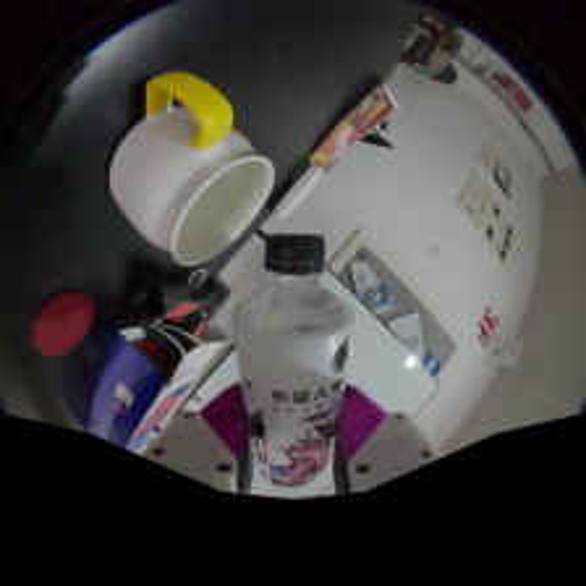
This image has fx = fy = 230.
please estimate depth for the surface at [472, 346]
I need it in meters. -> approx. 1.24m
camera distance: the surface at [380, 315] less than the surface at [171, 325]? (yes/no) -> no
Say how much deeper the surface at [398, 333] sits than the surface at [121, 181]. I need it in meters. -> approx. 1.12m
Estimate depth: the surface at [294, 160]. I need it in meters. -> approx. 0.34m
From the viewpoint of this shot, is the surface at [464, 239] under 0.7m away? (yes/no) -> no
